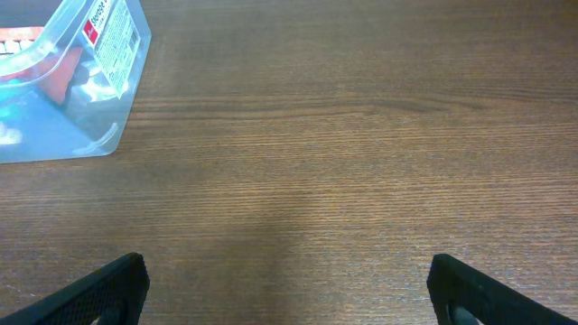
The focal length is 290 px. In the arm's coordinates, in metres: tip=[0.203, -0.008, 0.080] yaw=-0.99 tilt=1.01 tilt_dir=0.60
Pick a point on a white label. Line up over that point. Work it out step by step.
White label: at (117, 45)
Going straight down, the gripper lands at: (290, 307)
Error right in the image ≈ -0.142 m
Error up in the image ≈ 0.189 m
Image right, in the arm's axes = (cos(yaw), sin(yaw)) = (cos(-0.99), sin(-0.99)) = (0.549, -0.836)
Image up, in the arm's axes = (-sin(yaw), cos(yaw)) = (0.836, 0.549)
Move = error right · image right + error up · image up = -0.142 · (0.549, -0.836) + 0.189 · (0.836, 0.549) = (0.080, 0.222) m
New position = tip + move = (0.203, -0.008) + (0.080, 0.222) = (0.283, 0.214) m
Distance to move = √(0.080² + 0.222²) = 0.236 m
Lined up before moving (within 0.02 m)? 0.236 ≥ 0.02, so no
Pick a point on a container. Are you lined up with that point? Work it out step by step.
Container: at (70, 72)
Going straight down, the gripper lands at: (290, 307)
Error right in the image ≈ -0.142 m
Error up in the image ≈ 0.129 m
Image right, in the arm's axes = (cos(yaw), sin(yaw)) = (cos(-0.99), sin(-0.99)) = (0.549, -0.836)
Image up, in the arm's axes = (-sin(yaw), cos(yaw)) = (0.836, 0.549)
Move = error right · image right + error up · image up = -0.142 · (0.549, -0.836) + 0.129 · (0.836, 0.549) = (0.030, 0.190) m
New position = tip + move = (0.203, -0.008) + (0.030, 0.190) = (0.233, 0.182) m
Distance to move = √(0.030² + 0.190²) = 0.192 m
Lined up (within 0.02 m)? 0.192 ≥ 0.02, so no
